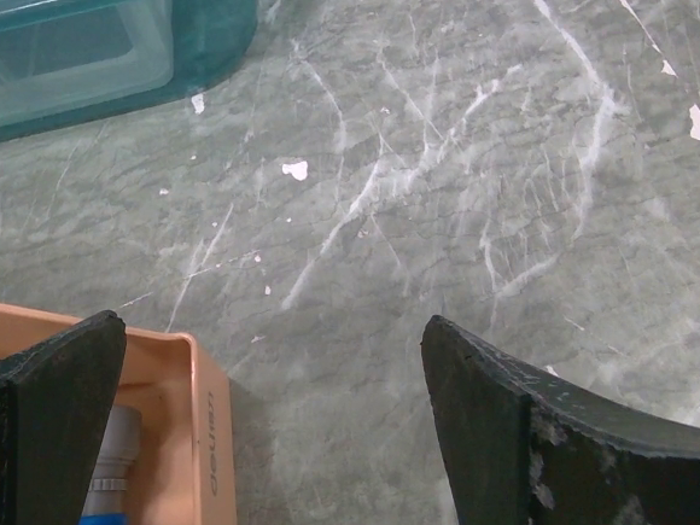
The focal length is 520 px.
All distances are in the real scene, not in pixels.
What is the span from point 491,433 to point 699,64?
0.244m

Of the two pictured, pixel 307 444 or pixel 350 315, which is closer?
pixel 307 444

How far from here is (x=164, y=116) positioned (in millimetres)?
261

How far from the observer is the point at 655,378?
0.631 feet

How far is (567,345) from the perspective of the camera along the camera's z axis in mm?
198

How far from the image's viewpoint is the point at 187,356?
172mm

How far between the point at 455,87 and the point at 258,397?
0.174 metres

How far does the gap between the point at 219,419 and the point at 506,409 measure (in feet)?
0.353

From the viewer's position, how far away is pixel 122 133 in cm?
25.7

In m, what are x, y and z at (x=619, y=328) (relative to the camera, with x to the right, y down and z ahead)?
(0.098, 0.024, 0.201)

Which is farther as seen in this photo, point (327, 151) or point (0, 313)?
point (327, 151)

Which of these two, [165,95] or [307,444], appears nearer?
[307,444]

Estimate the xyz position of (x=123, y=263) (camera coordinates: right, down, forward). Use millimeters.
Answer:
(-100, 1, 221)

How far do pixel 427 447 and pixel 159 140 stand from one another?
7.42 inches

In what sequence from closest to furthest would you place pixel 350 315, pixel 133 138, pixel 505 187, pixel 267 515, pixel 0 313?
pixel 0 313, pixel 267 515, pixel 350 315, pixel 505 187, pixel 133 138

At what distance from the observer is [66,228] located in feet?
0.756

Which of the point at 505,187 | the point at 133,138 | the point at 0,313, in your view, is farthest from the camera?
the point at 133,138

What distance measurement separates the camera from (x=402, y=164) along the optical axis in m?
0.240

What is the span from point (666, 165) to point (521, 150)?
0.058 m

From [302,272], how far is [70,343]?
11.6cm

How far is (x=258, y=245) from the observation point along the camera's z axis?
0.731 ft

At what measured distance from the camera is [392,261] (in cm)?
21.7

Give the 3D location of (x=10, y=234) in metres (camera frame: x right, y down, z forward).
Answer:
(-0.162, -0.013, 0.230)
